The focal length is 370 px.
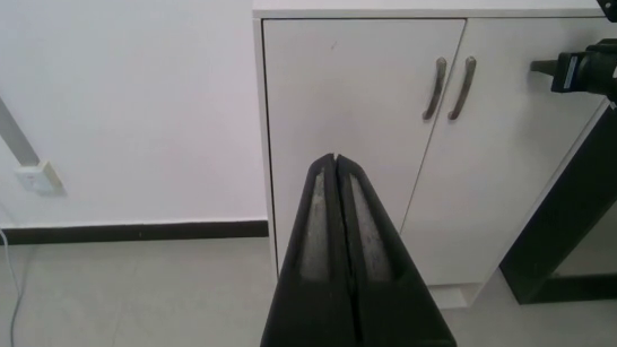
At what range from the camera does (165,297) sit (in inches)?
38.58

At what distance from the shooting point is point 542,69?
48.1 centimetres

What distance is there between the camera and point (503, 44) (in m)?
0.470

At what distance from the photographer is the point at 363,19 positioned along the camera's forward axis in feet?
1.402

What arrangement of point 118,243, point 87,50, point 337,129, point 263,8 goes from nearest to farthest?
point 263,8, point 337,129, point 87,50, point 118,243

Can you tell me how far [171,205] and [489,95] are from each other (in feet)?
2.721

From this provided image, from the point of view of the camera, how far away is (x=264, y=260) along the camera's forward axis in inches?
41.73

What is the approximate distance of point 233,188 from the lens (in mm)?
992

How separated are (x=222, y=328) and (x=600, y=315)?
40.16 inches

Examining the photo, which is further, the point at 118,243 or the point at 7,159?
the point at 118,243

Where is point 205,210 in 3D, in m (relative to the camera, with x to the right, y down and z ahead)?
(-0.292, 0.106, 1.044)

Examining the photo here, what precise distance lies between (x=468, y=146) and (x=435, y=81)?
14.3 centimetres

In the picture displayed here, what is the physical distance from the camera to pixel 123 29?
693 millimetres

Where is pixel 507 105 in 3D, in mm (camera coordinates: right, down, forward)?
(287, -97, 536)

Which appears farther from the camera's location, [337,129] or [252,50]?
[252,50]

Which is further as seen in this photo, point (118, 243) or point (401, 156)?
point (118, 243)

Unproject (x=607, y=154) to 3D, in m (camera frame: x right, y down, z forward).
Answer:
(0.568, -0.036, 0.704)

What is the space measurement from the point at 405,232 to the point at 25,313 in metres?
0.986

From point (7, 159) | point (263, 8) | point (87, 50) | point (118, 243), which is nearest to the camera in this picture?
point (263, 8)

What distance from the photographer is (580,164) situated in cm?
76.8

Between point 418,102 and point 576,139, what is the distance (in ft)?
0.951

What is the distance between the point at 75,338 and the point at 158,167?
0.476 metres

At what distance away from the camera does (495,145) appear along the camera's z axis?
1.928 feet
